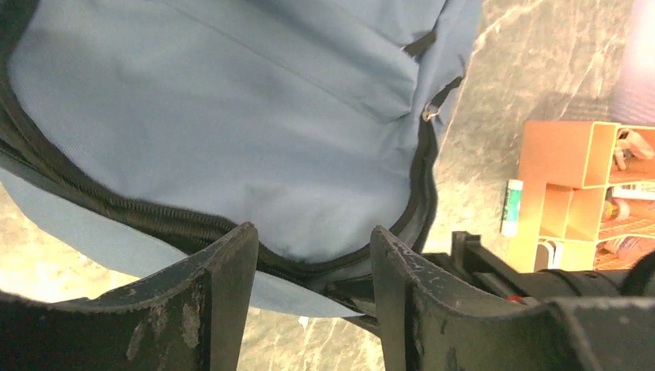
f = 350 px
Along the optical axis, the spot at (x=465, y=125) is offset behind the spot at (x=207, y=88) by 195 mm.
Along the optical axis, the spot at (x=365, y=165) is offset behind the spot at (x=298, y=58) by 41 mm.
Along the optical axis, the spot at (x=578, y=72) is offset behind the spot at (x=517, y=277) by 363 mm.
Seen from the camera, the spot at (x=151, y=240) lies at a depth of 213 mm.
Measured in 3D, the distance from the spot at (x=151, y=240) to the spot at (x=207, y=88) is 110 mm.
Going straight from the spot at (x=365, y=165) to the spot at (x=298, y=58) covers 104 mm.
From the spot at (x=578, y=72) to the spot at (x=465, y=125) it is 263 mm.
